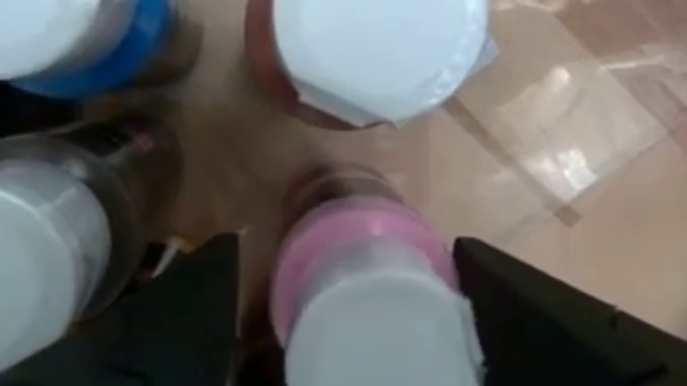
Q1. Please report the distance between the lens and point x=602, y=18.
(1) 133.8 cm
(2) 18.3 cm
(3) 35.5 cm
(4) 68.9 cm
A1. (2)

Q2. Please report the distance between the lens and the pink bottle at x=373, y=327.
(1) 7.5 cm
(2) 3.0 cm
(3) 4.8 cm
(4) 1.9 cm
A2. (1)

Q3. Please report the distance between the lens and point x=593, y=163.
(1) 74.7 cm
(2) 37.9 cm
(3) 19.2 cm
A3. (3)

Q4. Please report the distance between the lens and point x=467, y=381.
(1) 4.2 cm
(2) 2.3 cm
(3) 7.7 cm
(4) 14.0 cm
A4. (3)

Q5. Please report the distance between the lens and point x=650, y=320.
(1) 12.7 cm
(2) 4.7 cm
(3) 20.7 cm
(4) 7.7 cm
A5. (3)

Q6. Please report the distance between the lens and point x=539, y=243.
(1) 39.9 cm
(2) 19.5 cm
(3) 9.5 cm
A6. (2)

